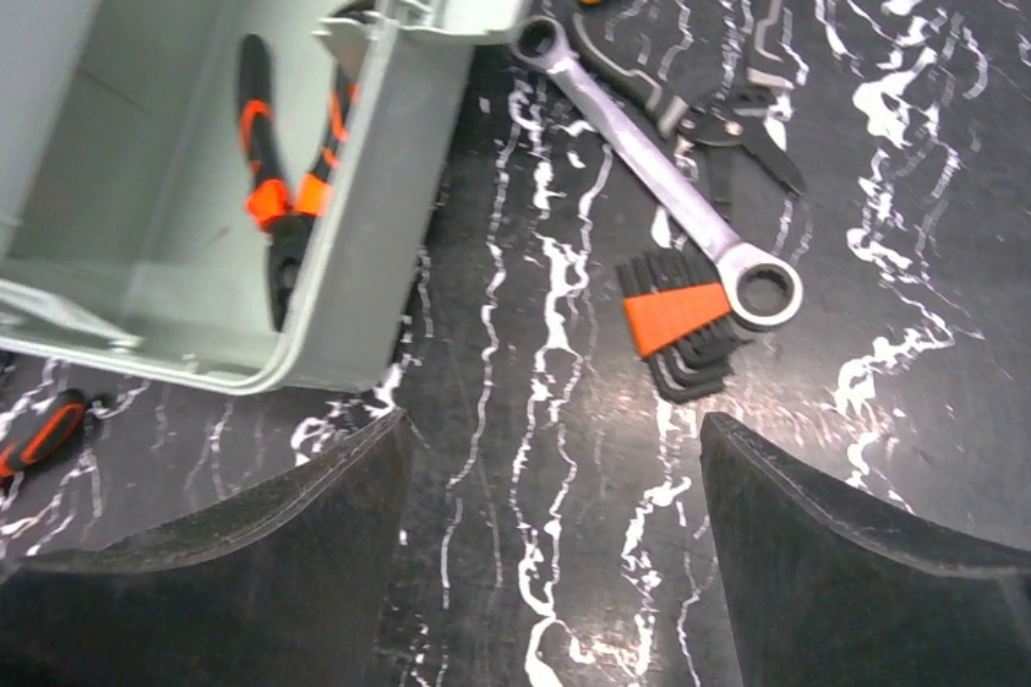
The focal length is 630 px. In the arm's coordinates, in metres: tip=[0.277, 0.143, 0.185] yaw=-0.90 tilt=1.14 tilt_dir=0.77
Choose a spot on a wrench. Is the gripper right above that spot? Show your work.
Wrench: pixel (746, 266)
Spot straight below the gripper: (629, 469)
Error right in the image ≈ 0.063 m
Error up in the image ≈ 0.097 m
Image right, in the arm's axes = (cos(yaw), sin(yaw)) = (cos(-0.90), sin(-0.90)) = (0.622, -0.783)
Image up, in the arm's axes = (-sin(yaw), cos(yaw)) = (0.783, 0.622)
Move = error right × image right + error up × image up = 0.063 × (0.622, -0.783) + 0.097 × (0.783, 0.622) = (0.115, 0.011) m
New position = tip + move = (0.277, 0.143) + (0.115, 0.011) = (0.392, 0.154) m
Distance to move = √(0.115² + 0.011²) = 0.116 m
Lined up (within 0.02 m)? 0.116 ≥ 0.02, so no
